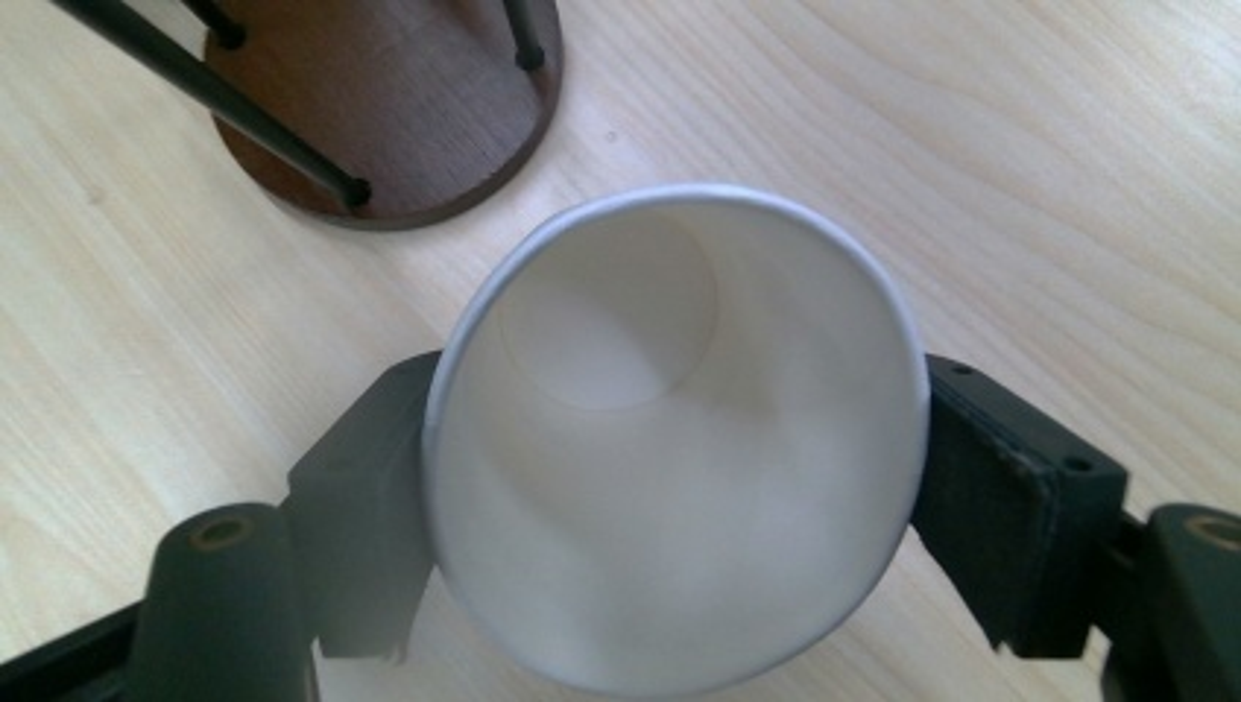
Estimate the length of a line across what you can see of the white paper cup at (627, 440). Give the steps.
Physical size ~ 6.4 cm
Edges: (425, 440), (923, 440)
Size in pixels = 923 - 425 = 498 px
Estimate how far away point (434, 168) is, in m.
0.183
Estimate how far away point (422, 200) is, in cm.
18.2
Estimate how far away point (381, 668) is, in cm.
17.7
